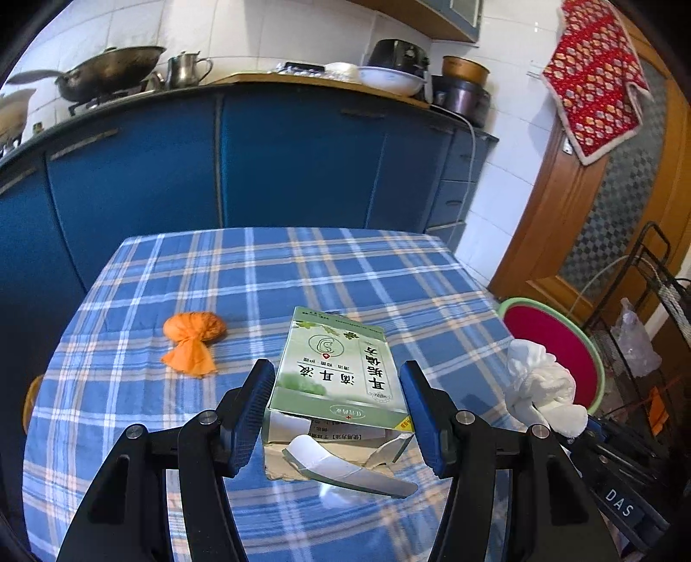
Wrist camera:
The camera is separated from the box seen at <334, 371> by 11.0 cm.
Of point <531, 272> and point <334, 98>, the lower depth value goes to point <334, 98>.
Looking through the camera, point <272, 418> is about 8.6 cm away.
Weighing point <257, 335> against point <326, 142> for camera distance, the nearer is point <257, 335>.
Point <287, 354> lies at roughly 11.2 cm from the camera.
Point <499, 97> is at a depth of 86.1 cm.
